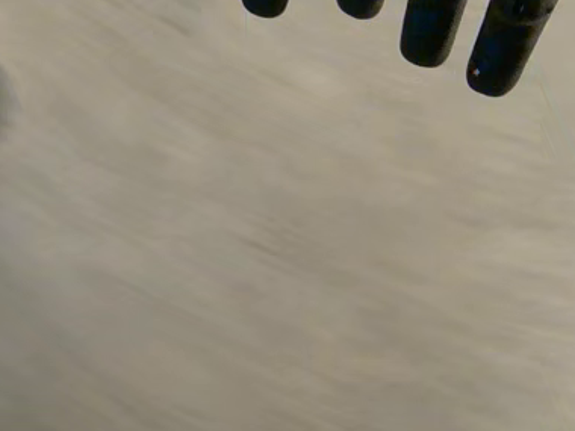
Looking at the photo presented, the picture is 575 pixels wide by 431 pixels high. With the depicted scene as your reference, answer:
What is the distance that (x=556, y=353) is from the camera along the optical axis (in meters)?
0.823

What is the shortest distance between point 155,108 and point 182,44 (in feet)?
0.242

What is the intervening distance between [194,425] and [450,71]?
525 millimetres

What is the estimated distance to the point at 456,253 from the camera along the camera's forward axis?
76.0cm

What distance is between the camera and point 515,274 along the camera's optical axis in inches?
30.88

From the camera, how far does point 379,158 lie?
2.336ft

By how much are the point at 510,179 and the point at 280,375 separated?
37.4cm

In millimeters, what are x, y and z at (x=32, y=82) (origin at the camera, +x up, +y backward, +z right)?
(140, -610, -268)

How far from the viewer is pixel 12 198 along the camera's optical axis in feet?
2.061

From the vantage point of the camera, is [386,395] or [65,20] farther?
[386,395]

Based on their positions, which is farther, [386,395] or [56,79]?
[386,395]

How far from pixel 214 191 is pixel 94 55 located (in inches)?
7.66

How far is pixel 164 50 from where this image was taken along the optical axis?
0.634m

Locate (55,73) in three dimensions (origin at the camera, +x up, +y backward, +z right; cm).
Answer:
(15.0, -61.3, -24.5)

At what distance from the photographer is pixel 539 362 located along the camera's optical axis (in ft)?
2.690

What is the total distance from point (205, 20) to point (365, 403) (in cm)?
50.9

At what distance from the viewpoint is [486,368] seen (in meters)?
0.803

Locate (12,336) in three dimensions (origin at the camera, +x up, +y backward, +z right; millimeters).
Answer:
(-139, -658, -315)

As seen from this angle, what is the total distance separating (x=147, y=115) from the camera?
0.643 metres

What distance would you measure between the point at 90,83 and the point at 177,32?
0.108 metres
